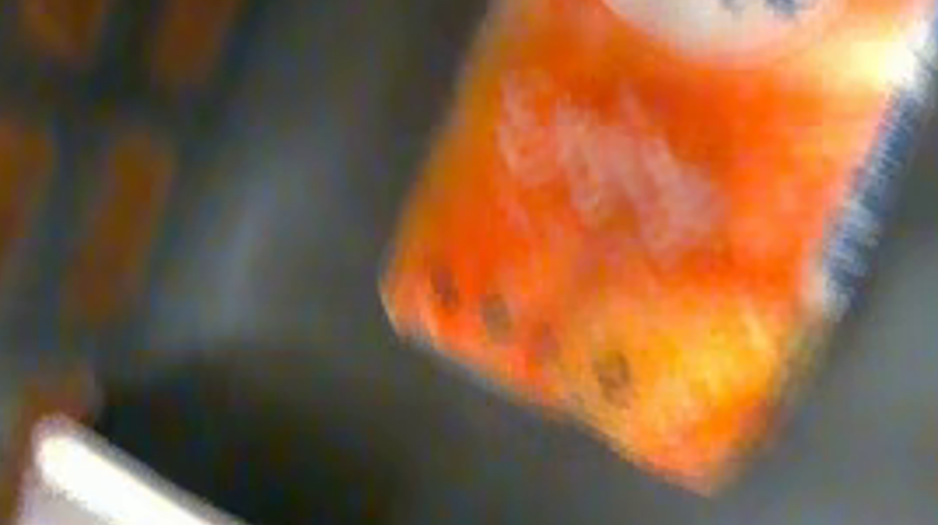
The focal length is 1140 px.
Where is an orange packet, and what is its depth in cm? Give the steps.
Pixel: (712, 50)
Endpoints: (469, 60), (874, 224)
Size in the image = sqrt((874 - 469)^2 + (224 - 60)^2) = 437 px
Actual size ≈ 5.5 cm
Depth = focal length * actual size / size in the image = 1140 * 5.5 / 437 = 14.3 cm
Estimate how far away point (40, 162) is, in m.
0.146
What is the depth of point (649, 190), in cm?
13.8
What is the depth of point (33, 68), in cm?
14.0
